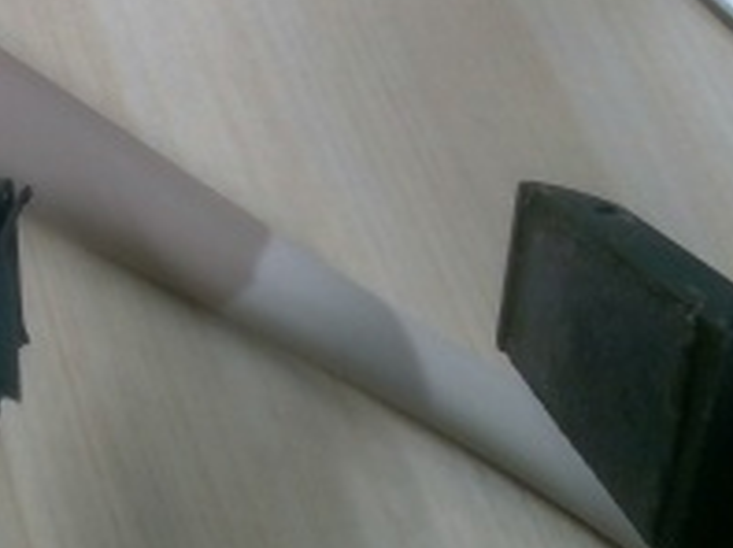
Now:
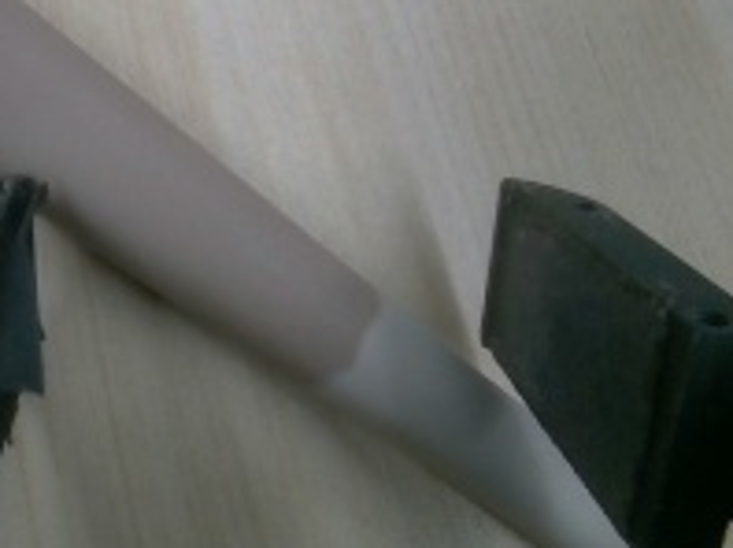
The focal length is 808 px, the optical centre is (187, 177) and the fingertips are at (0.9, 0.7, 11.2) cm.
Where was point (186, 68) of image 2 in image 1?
[101, 68]
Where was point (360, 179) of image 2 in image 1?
[252, 146]
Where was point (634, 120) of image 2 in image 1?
[468, 84]
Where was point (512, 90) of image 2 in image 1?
[368, 67]
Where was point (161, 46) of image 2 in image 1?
[78, 52]
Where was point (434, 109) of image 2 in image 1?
[307, 86]
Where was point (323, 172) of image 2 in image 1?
[221, 142]
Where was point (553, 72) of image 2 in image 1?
[400, 50]
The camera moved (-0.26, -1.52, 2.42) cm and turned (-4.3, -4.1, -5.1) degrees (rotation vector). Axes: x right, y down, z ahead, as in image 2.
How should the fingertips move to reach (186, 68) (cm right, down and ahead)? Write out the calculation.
Same point in image 1: (101, 68)
Lens distortion: small
Corrected for the turn = (101, 68) rotated by (4.3, 4.1, 5.1) degrees = (171, 1)
Shift in y = 1 - 68 = -67 px
Pixels from centre = 1 - 177 = -176 px
Depth = (focal length · move down - pixels from centre · move ahead) / shift = (808 · (-1.52) - (-176) · 2.42) / (-67) = (-1228.16 - (-425.92)) / (-67) = -802.24 / (-67) = 12.0 cm
Right of the camera = (x - centre x) · depth / focal length = (186 - 187) · 12.0 / 808 = 0.0 cm
Down from the camera = (y - centre y) · depth / focal length = (68 - 177) · 12.0 / 808 = -1.6 cm
From the fingertips = (right, down, depth) - fingertips = (0.0, -1.6, 12.0) - (0.9, 0.7, 11.2) = (-0.9, -2.3, 0.8) cm
Between the fingers? no
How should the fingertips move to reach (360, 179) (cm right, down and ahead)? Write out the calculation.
Same point in image 1: (252, 146)
Lens distortion: small
Corrected for the turn = (252, 146) rotated by (4.3, 4.1, 5.1) degrees = (316, 93)
Shift in y = 93 - 179 = -86 px
Pixels from centre = 93 - 177 = -84 px
Depth = (focal length · move down - pixels from centre · move ahead) / shift = (808 · (-1.52) - (-84) · 2.42) / (-86) = (-1228.16 - (-203.28)) / (-86) = -1024.88 / (-86) = 11.9 cm
Right of the camera = (x - centre x) · depth / focal length = (360 - 187) · 11.9 / 808 = 2.5 cm
Down from the camera = (y - centre y) · depth / focal length = (179 - 177) · 11.9 / 808 = 0.0 cm
From the fingertips = (right, down, depth) - fingertips = (2.5, 0.0, 11.9) - (0.9, 0.7, 11.2) = (1.6, -0.7, 0.7) cm
Between the fingers? maybe
